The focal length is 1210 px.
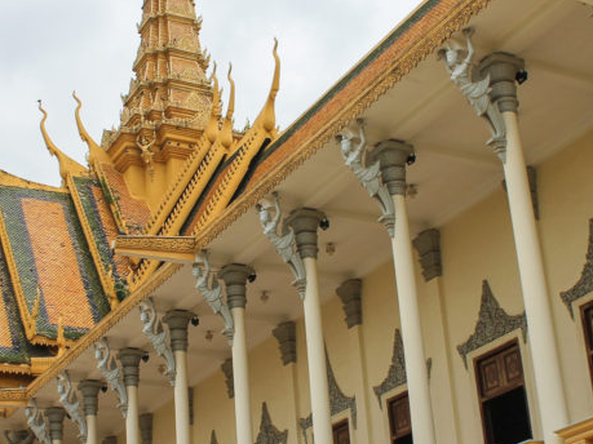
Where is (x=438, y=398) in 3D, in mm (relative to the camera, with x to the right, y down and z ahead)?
(1419, 1763, 12068)

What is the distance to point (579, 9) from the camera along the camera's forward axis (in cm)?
859

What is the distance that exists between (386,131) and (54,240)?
14.3 meters

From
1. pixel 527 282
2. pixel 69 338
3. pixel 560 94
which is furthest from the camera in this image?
pixel 69 338

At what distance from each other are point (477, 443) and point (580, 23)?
4446mm

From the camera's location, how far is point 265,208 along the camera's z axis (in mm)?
11171

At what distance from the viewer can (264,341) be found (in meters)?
15.1

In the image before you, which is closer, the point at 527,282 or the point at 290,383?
the point at 527,282

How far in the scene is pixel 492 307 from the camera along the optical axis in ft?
37.8

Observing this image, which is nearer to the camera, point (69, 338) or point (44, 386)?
point (44, 386)

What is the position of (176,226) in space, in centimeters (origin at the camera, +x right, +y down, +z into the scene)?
(-169, 6, 1694)

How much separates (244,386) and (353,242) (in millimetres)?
1903

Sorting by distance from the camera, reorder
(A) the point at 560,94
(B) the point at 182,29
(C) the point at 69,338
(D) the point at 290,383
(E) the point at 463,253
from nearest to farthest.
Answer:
(A) the point at 560,94 → (E) the point at 463,253 → (D) the point at 290,383 → (C) the point at 69,338 → (B) the point at 182,29

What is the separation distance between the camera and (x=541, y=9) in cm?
852

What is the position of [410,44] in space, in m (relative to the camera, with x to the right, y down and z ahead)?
(0.85, -1.33, 9.14)

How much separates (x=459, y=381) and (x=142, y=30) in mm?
18659

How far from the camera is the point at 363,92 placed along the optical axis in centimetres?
959

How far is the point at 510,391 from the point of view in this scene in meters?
11.3

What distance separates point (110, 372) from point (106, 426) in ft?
12.2

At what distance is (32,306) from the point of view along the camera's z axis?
20.7 m

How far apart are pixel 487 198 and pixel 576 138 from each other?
124 cm

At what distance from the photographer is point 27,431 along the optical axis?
60.8ft

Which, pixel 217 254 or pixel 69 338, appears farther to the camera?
pixel 69 338
